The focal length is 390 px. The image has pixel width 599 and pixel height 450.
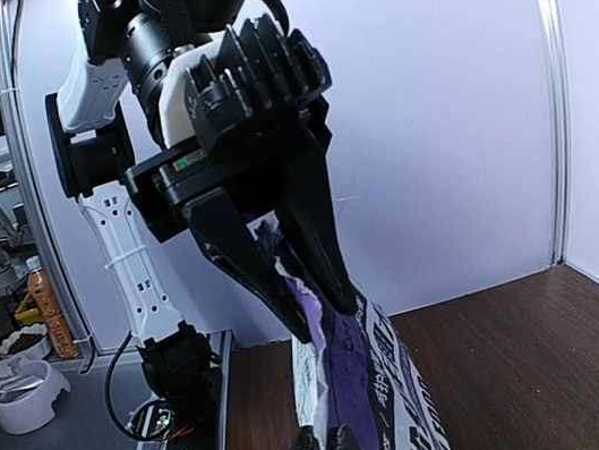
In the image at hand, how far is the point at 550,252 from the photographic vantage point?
73.4cm

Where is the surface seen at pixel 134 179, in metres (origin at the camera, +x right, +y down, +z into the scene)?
(-0.072, -0.020, 0.156)

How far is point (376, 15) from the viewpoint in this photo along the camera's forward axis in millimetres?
563

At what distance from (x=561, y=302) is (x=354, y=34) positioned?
0.58m

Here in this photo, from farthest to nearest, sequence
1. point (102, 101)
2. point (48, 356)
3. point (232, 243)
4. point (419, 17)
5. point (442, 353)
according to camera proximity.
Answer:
point (48, 356) → point (419, 17) → point (442, 353) → point (102, 101) → point (232, 243)

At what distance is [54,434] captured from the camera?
0.46 meters

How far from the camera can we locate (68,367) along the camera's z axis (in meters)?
0.63

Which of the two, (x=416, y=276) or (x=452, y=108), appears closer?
(x=452, y=108)

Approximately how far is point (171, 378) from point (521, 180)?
0.70 meters

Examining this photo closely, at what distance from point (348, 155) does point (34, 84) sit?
56.7 cm

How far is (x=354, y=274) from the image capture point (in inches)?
27.24

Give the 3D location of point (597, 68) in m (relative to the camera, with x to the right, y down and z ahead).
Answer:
(0.540, -0.294, 0.515)

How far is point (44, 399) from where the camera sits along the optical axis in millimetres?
495

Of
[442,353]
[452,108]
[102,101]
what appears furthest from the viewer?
[452,108]

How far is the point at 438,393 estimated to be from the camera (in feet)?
1.48

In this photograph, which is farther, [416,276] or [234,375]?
[416,276]

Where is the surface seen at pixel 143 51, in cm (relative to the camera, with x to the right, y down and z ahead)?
(-8.9, -9.8, 19.2)

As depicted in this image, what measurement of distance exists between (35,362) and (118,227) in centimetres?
41.3

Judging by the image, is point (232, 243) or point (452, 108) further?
point (452, 108)

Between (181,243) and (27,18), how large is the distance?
1.653 feet

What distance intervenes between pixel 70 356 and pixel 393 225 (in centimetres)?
69.3

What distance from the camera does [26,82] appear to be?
1.729 ft

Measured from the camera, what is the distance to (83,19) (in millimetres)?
219
